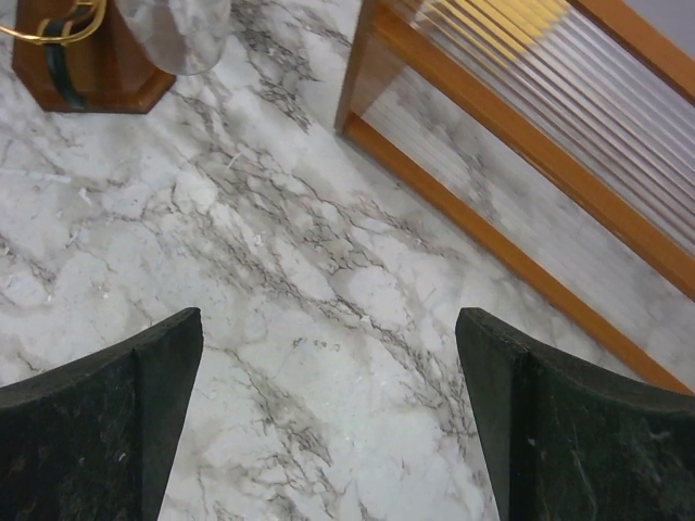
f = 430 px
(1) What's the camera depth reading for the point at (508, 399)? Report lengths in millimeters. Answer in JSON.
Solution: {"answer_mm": 104}
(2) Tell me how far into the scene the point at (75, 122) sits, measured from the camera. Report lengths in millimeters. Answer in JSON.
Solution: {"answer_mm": 386}
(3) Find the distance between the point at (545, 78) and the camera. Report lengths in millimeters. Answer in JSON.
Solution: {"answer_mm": 374}
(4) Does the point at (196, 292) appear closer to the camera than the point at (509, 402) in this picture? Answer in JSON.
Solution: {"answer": false}
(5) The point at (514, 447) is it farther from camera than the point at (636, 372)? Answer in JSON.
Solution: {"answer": false}
